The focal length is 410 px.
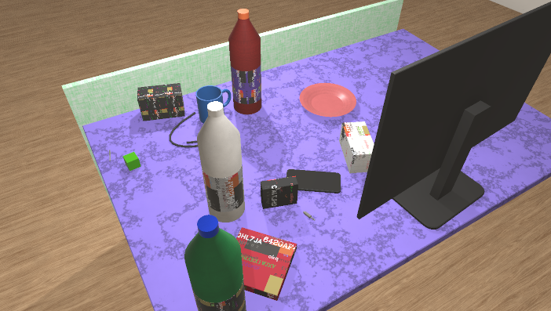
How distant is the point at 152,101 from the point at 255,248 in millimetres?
562

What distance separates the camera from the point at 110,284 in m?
1.558

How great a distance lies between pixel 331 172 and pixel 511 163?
19.99 inches

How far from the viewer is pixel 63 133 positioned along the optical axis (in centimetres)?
216.6

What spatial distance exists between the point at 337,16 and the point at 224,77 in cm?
48.2

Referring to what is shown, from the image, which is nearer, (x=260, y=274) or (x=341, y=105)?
(x=260, y=274)

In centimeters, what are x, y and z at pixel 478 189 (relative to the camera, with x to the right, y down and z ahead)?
(52.0, 8.6, 104.4)

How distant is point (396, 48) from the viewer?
157.0 centimetres

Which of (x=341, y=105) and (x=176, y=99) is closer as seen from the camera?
(x=176, y=99)

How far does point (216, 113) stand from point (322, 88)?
64.1 centimetres

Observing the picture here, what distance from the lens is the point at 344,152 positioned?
3.696 ft

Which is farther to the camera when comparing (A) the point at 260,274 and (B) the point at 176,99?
(B) the point at 176,99

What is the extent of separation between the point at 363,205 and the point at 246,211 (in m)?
0.303

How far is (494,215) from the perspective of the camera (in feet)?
5.922

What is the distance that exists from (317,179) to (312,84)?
41.0 centimetres

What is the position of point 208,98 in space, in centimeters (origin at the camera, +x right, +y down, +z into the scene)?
(-20.3, -17.3, 125.0)

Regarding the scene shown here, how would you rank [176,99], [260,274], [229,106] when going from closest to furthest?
1. [260,274]
2. [176,99]
3. [229,106]

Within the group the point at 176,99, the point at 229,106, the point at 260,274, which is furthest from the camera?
the point at 229,106

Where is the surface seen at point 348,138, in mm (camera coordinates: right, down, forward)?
(195, -46, 1091)

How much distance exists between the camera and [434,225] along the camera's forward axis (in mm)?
962

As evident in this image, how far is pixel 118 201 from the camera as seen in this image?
101.9 cm

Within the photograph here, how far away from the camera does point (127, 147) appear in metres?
1.158

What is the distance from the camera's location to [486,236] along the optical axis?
172.4 centimetres
